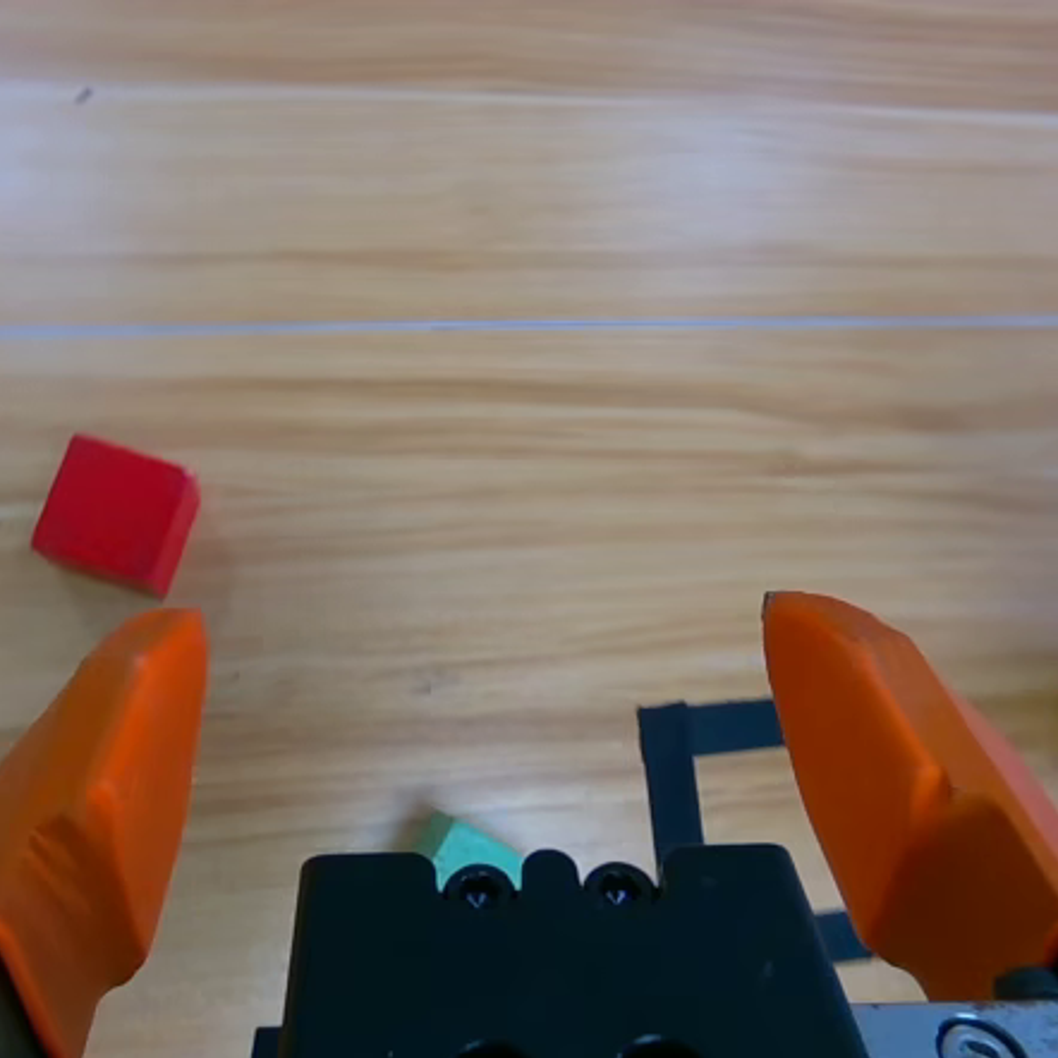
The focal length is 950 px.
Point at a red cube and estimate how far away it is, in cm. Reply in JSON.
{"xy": [113, 508], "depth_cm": 29.9}
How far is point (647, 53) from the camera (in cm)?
38.9
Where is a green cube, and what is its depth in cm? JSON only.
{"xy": [465, 846], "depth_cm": 30.9}
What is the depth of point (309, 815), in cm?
32.8
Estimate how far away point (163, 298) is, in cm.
34.5
